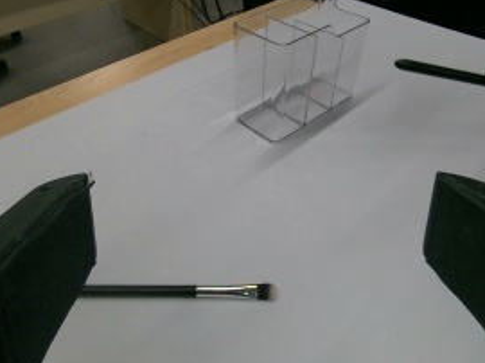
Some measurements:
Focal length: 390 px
which one is more distant the makeup brush or the organizer -> The organizer.
Would you mind estimating how wide the organizer is? -> 0.134 m.
